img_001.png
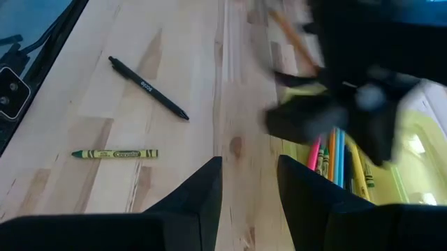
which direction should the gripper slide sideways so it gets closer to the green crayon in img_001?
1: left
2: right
1
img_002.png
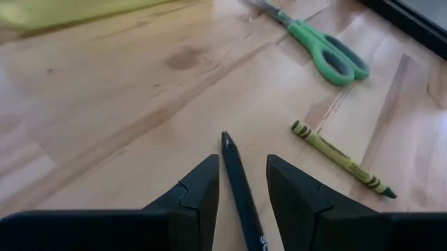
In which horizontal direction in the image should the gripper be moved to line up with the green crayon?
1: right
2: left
1
